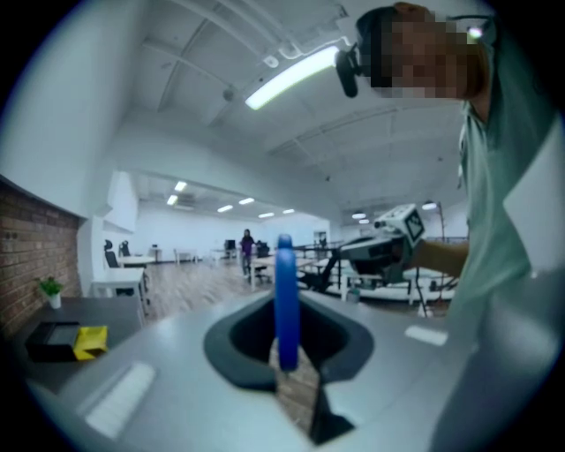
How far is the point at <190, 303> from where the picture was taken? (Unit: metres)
2.02 meters
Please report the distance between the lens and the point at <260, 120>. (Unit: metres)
2.14 meters
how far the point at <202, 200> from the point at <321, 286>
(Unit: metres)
6.33 meters
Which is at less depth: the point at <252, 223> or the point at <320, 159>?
the point at <320, 159>
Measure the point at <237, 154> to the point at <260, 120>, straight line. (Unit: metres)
0.82 meters
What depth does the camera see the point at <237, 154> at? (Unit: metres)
2.41 meters
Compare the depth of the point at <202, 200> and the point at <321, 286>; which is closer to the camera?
the point at <321, 286>
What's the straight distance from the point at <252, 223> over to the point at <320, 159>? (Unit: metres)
4.42 meters
